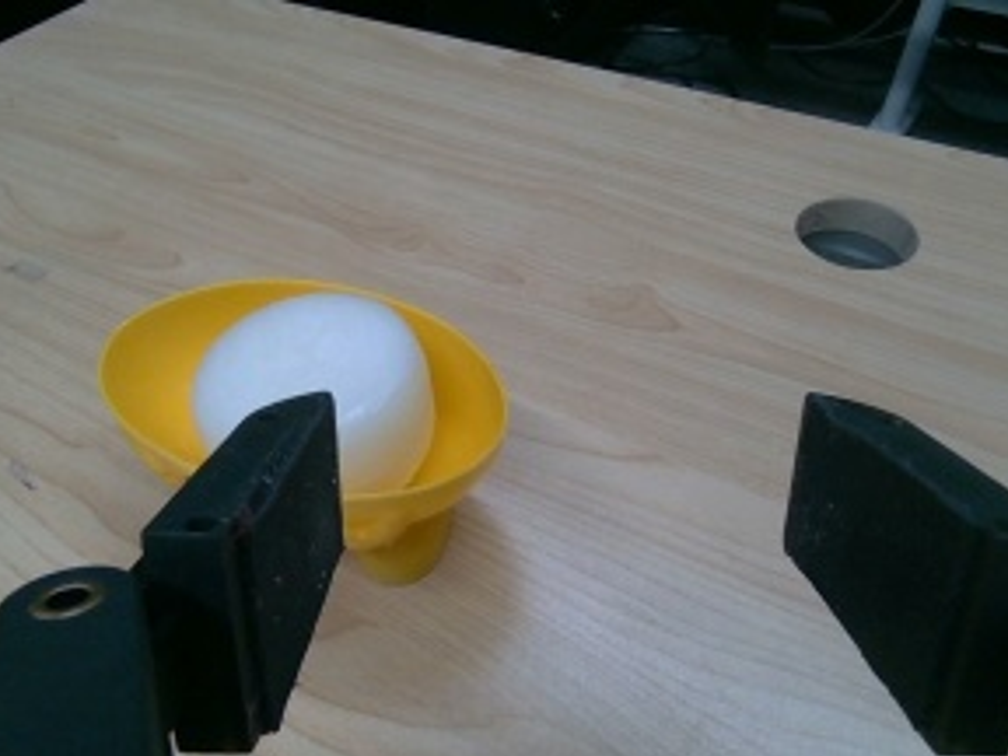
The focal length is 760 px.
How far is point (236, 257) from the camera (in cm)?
34.4
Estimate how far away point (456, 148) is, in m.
0.388
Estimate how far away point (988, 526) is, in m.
0.069
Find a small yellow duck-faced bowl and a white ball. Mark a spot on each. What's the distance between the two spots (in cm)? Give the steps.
Small yellow duck-faced bowl: at (397, 519), depth ≈ 19.5 cm
White ball: at (320, 341), depth ≈ 20.8 cm
Difference in the image plane ≈ 5.2 cm
Depth difference = 20.8 − 19.5 = 1.3 cm
Total distance = √(difference in the image plane² + depth difference²) = √(5.2² + 1.3²) = 5.4 cm
